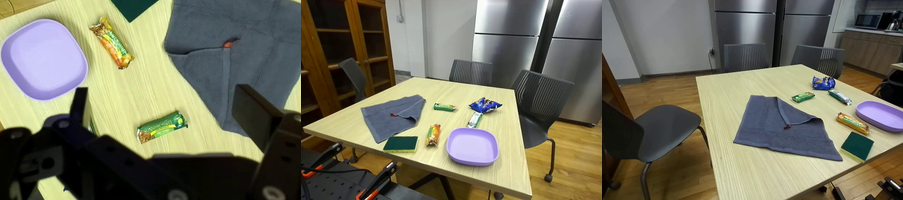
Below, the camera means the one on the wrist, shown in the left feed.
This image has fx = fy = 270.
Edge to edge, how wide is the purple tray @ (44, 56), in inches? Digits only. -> 7.0
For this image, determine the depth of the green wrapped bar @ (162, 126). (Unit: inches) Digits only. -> 26.7
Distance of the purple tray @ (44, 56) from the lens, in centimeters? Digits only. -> 64.2
